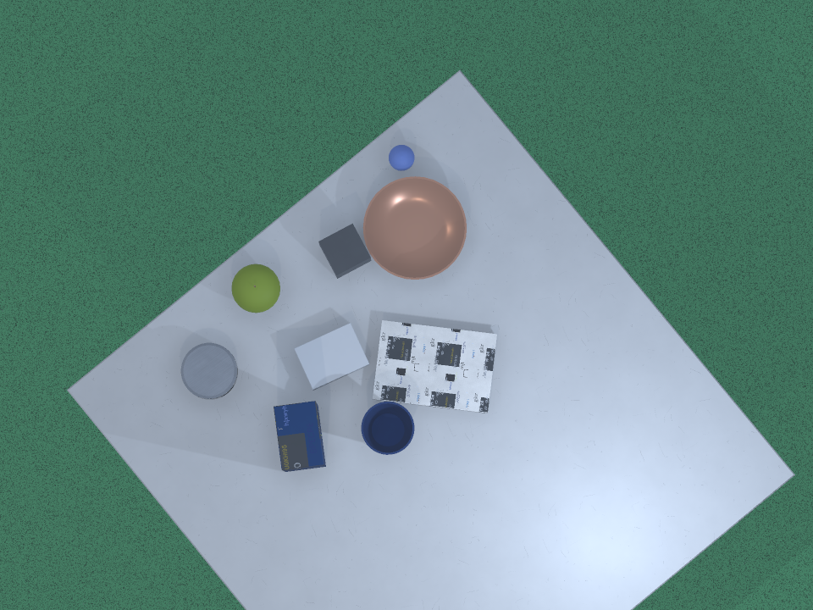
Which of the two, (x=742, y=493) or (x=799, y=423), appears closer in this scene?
(x=742, y=493)

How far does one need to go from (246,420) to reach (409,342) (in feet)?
0.900

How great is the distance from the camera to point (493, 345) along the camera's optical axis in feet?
15.368

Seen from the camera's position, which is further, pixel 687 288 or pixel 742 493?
pixel 687 288

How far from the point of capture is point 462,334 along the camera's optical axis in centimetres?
468.5

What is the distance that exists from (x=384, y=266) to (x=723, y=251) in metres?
0.874

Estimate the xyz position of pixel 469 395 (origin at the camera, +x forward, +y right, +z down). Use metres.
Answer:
(4.679, 0.096, 0.137)

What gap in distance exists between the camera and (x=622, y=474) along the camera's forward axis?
468.7 cm

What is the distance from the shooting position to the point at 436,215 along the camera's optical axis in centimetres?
471.2

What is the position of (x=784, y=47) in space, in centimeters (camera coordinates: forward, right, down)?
(535.6, 65.7, -44.6)

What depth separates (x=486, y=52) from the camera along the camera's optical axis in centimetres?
535.4

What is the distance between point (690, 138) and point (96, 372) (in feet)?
4.018

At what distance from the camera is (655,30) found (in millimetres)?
5357

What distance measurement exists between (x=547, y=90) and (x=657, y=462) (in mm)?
910

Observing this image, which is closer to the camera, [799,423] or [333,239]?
[333,239]

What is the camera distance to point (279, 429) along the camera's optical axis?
453.5 cm

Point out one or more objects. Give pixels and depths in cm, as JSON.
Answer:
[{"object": "can", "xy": [209, 371], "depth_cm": 466.2}, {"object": "book", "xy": [434, 367], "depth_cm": 468.2}]

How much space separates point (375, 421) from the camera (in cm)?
468.8
